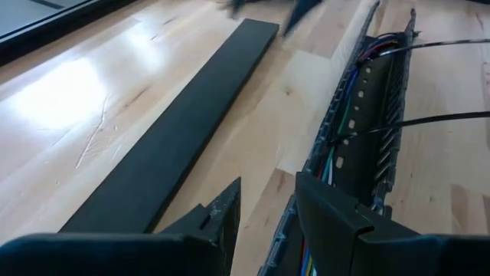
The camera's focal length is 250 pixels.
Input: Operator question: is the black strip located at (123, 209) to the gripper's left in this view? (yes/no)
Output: yes
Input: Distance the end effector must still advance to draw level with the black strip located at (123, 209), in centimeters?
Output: 4.9 centimeters
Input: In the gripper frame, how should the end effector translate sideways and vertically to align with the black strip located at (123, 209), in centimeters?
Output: left 9.7 centimeters / down 5.0 centimeters
